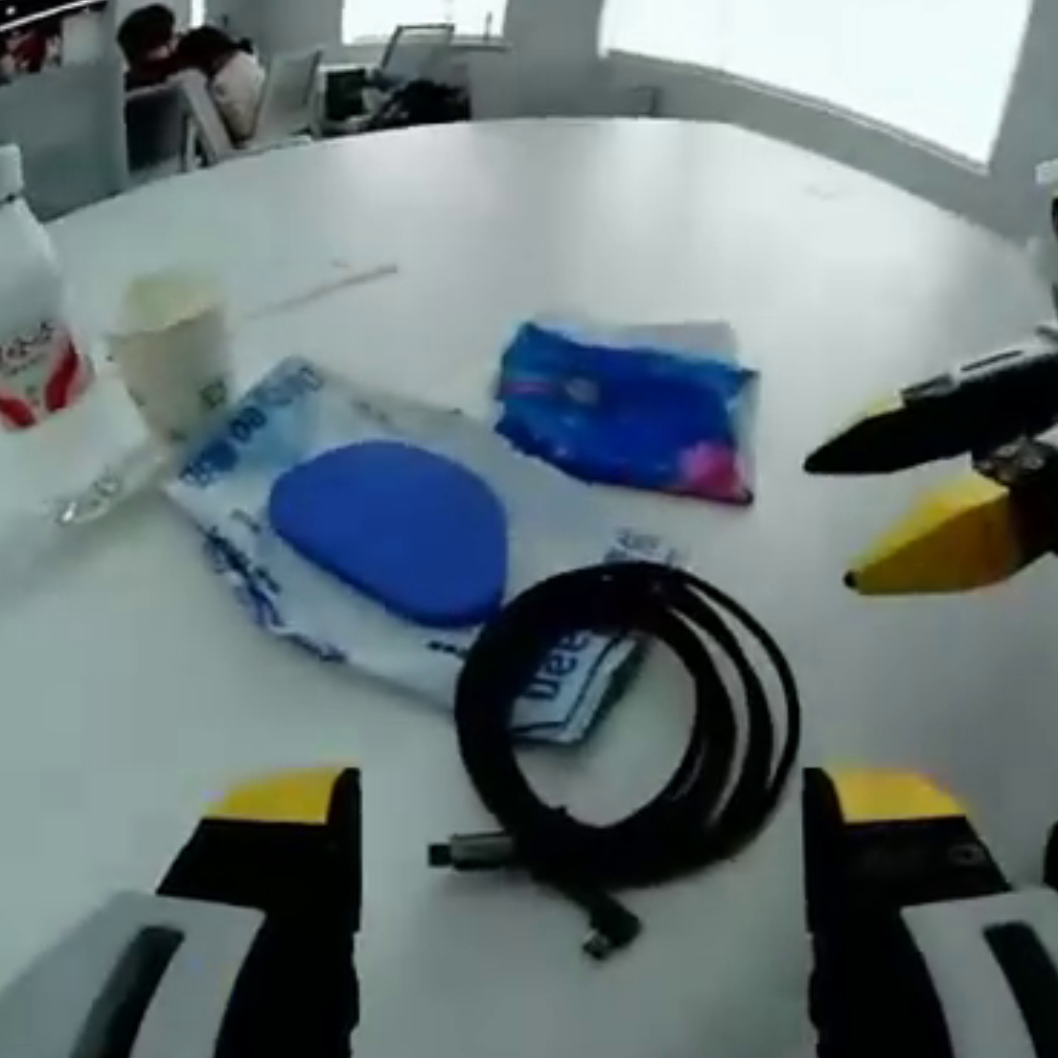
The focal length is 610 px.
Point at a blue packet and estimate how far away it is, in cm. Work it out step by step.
Position in the image: (616, 415)
Endpoints: (498, 389), (740, 437)
Apparent size = sqrt((740 - 498)^2 + (437 - 389)^2) = 247 px
Physical size: about 12.4 cm
Depth = focal length * physical size / apparent size = 610 * 12.4 / 247 = 30.6 cm
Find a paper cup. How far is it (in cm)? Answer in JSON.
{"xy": [168, 343], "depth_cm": 20.6}
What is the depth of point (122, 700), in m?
0.166
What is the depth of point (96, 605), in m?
0.191
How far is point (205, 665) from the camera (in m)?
0.186
